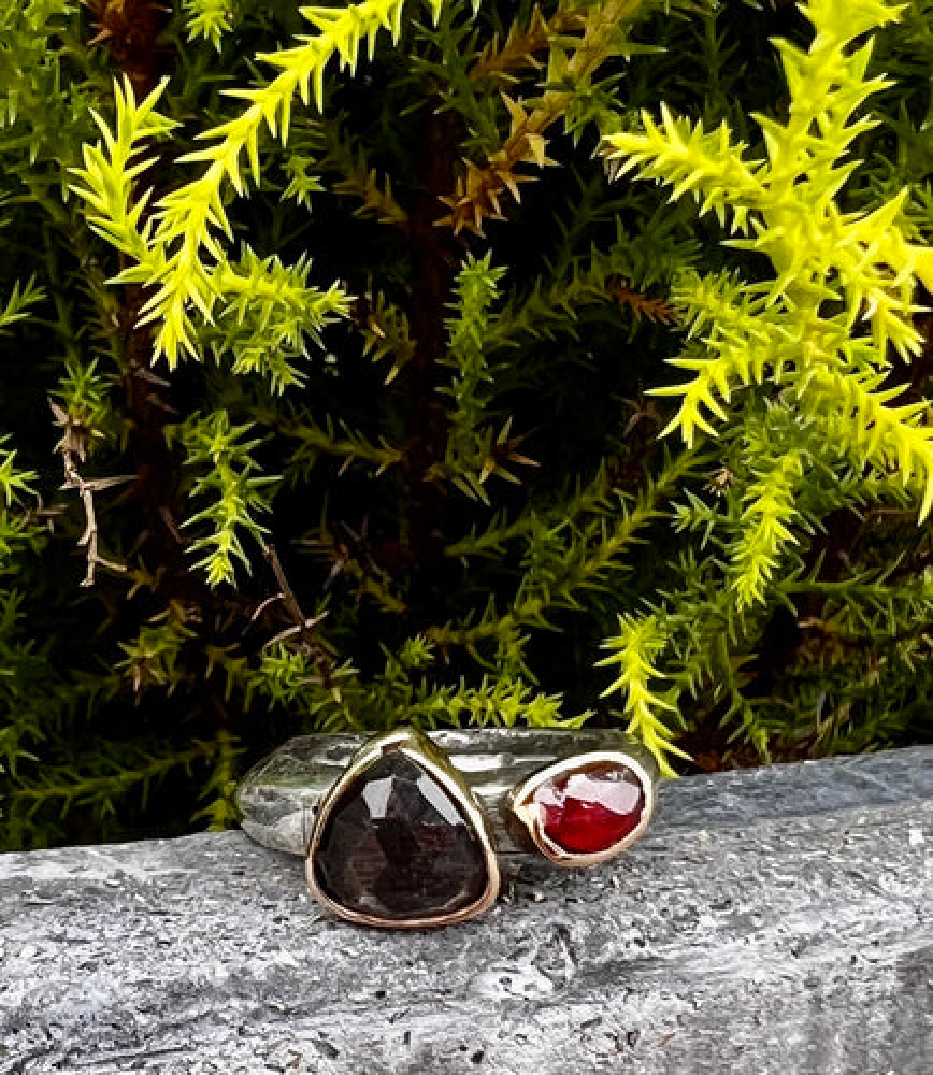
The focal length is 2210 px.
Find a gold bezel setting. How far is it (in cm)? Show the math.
Location: (448, 787)
Endpoints: (390, 732), (424, 927)
Span in pixels = √((424 - 390)² + (927 - 732)²) = 198 px
Actual span ≈ 1.0 cm
Distance = focal length × actual span / span in pixels = 2210 × 1.0 / 198 = 11.2 cm
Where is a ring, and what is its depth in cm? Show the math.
Location: (443, 813)
Endpoints: (246, 830), (654, 792)
Span in pixels = √((654 - 246)² + (830 - 792)²) = 410 px
Actual span ≈ 2.1 cm
Distance = focal length × actual span / span in pixels = 2210 × 2.1 / 410 = 11.3 cm
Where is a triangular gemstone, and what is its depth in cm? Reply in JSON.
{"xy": [400, 848], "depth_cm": 11.2}
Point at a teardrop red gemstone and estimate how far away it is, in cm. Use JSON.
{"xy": [590, 807], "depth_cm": 11.4}
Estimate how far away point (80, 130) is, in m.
0.12
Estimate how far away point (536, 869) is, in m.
0.12
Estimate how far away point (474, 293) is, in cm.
12.1
